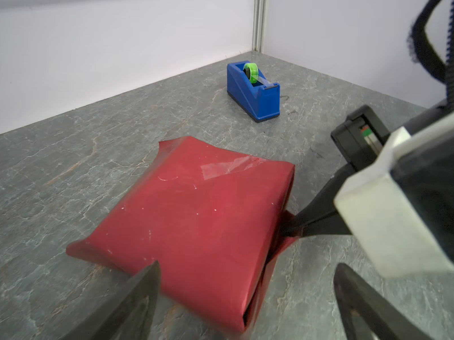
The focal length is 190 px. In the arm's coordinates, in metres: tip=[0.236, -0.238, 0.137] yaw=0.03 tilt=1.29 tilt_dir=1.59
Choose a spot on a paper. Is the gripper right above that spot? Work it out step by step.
Paper: pixel (197, 211)
Going straight down, the gripper lands at: (240, 299)
Error right in the image ≈ -0.036 m
Error up in the image ≈ 0.062 m
Image right, in the arm's axes = (cos(yaw), sin(yaw)) = (cos(0.03), sin(0.03)) = (1.000, 0.030)
Image up, in the arm's axes = (-sin(yaw), cos(yaw)) = (-0.030, 1.000)
Move = error right × image right + error up × image up = -0.036 × (1.000, 0.030) + 0.062 × (-0.030, 1.000) = (-0.038, 0.061) m
New position = tip + move = (0.236, -0.238) + (-0.038, 0.061) = (0.198, -0.177) m
Length of the move = √((-0.038)² + 0.061²) = 0.072 m
Lined up (within 0.02 m)? 0.072 ≥ 0.02, so no
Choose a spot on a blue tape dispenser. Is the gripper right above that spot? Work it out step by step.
Blue tape dispenser: pixel (254, 91)
Going straight down, the gripper lands at: (240, 299)
Error right in the image ≈ 0.032 m
Error up in the image ≈ 0.356 m
Image right, in the arm's axes = (cos(yaw), sin(yaw)) = (cos(0.03), sin(0.03)) = (1.000, 0.030)
Image up, in the arm's axes = (-sin(yaw), cos(yaw)) = (-0.030, 1.000)
Move = error right × image right + error up × image up = 0.032 × (1.000, 0.030) + 0.356 × (-0.030, 1.000) = (0.021, 0.357) m
New position = tip + move = (0.236, -0.238) + (0.021, 0.357) = (0.257, 0.119) m
Length of the move = √(0.021² + 0.357²) = 0.358 m
Lined up (within 0.02 m)? 0.358 ≥ 0.02, so no
